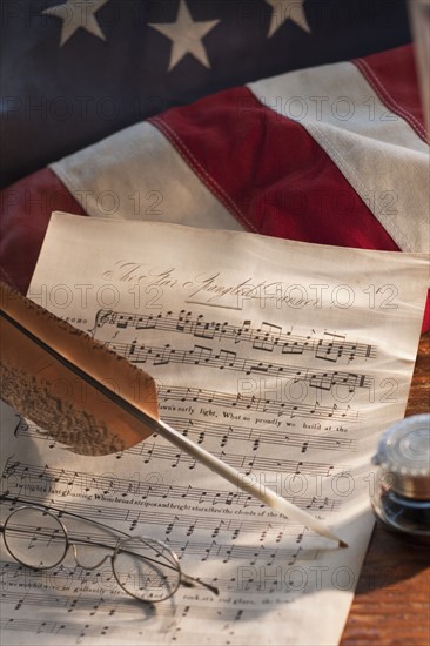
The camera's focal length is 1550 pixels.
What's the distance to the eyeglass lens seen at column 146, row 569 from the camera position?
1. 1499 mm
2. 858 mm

2. 858 mm

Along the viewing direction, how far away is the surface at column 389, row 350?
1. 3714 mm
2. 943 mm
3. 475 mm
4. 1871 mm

2. 943 mm

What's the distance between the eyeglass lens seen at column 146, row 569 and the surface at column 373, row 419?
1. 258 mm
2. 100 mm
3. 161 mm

3. 161 mm

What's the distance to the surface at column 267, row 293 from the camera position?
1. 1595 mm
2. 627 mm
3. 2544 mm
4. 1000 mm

4. 1000 mm

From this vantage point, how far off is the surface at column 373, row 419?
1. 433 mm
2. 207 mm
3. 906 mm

3. 906 mm

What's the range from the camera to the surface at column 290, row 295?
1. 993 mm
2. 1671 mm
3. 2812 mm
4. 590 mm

1. 993 mm

